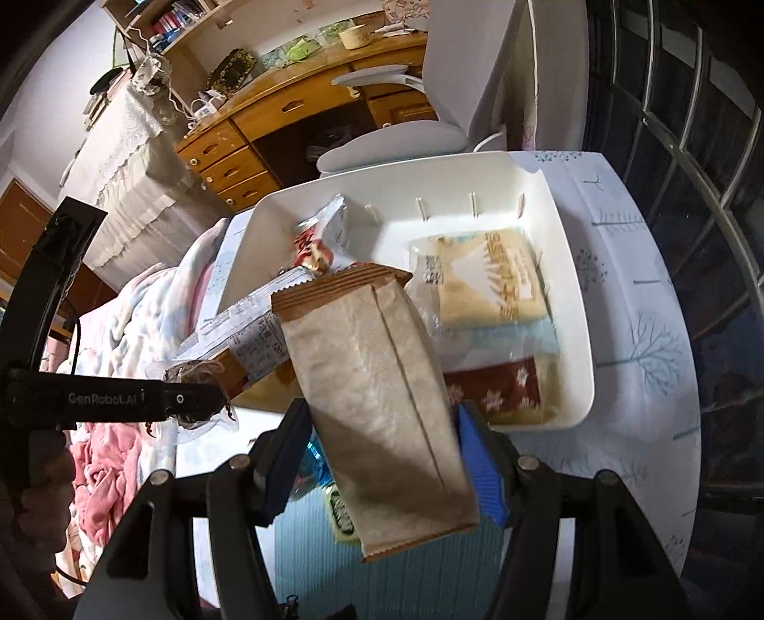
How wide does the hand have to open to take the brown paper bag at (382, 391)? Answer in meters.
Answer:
0.053 meters
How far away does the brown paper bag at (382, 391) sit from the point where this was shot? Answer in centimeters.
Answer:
10.9 centimeters or so.
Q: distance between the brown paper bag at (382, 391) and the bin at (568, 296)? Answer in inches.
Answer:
About 6.2 inches.
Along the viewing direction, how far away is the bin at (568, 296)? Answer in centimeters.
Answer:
Depth: 17.9 centimeters.
